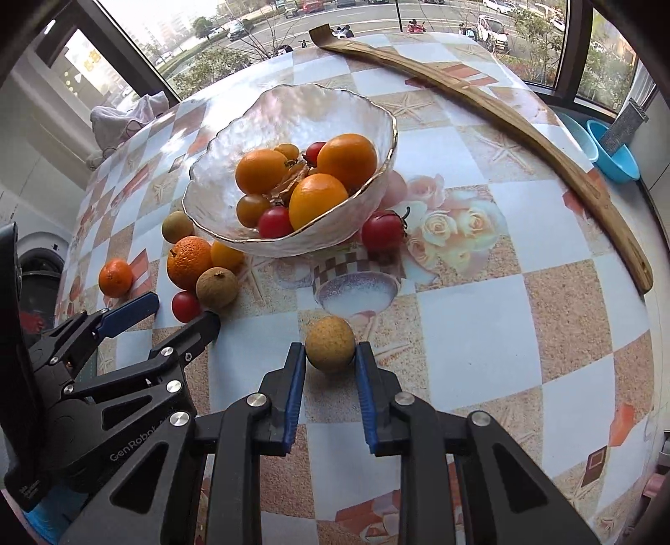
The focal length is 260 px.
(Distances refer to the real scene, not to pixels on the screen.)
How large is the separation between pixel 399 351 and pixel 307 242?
70mm

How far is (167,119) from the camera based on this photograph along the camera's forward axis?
0.291 metres

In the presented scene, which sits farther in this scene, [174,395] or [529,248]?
[529,248]

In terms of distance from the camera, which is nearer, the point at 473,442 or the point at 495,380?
the point at 473,442

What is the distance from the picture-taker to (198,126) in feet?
0.838

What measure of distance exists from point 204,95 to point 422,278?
15.54 inches

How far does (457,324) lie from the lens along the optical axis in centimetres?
11.9

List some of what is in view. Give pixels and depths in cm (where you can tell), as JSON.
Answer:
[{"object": "glass bowl", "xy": [293, 113]}, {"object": "stemmed red tomato", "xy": [383, 231], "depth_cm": 12.7}, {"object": "blue basin", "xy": [616, 159]}, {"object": "tan longan", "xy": [330, 344], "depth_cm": 11.2}, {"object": "long curved wooden stick", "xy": [503, 122], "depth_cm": 13.4}]

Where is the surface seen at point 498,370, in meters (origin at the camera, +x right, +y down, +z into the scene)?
(0.087, 0.043, 0.106)

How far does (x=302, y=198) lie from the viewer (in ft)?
0.414

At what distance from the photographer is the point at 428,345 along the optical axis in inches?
4.75

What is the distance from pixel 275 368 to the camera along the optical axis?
13.8 centimetres

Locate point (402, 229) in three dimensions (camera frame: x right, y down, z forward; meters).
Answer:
(0.038, -0.029, 0.127)

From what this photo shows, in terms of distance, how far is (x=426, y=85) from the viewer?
178 mm

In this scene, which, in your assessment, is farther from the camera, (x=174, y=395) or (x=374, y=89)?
(x=374, y=89)

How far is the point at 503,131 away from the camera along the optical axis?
143 millimetres

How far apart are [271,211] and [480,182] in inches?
5.32
